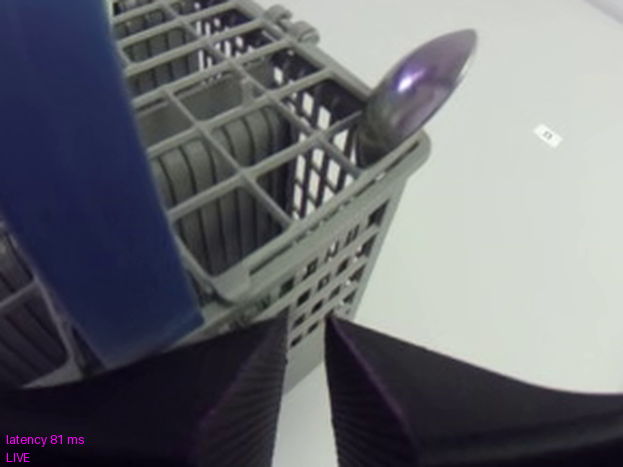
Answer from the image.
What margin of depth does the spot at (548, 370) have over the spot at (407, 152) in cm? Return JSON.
{"answer_cm": 6.5}
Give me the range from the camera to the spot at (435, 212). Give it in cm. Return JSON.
{"answer_cm": 25.0}
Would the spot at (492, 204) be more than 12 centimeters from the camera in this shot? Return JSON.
{"answer": true}
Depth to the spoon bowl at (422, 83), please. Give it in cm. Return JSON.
{"answer_cm": 12.8}
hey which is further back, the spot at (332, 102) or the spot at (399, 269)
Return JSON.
{"answer": "spot at (399, 269)"}
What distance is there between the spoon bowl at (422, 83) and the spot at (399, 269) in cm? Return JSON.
{"answer_cm": 11.7}
